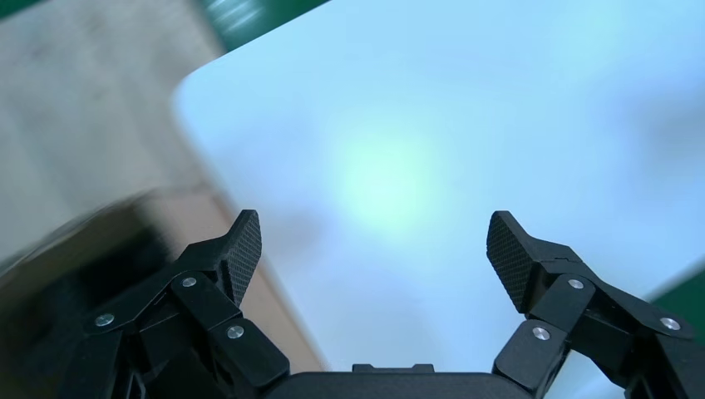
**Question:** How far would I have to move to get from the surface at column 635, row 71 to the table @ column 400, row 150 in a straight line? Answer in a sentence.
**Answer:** My estimate is 11.0 inches.

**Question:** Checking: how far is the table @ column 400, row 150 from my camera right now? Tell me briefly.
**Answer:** Depth: 13.6 inches.

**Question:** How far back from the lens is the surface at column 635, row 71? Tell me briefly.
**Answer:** About 15.2 inches.

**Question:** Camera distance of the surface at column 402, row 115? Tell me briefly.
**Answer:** Approximately 13.4 inches.

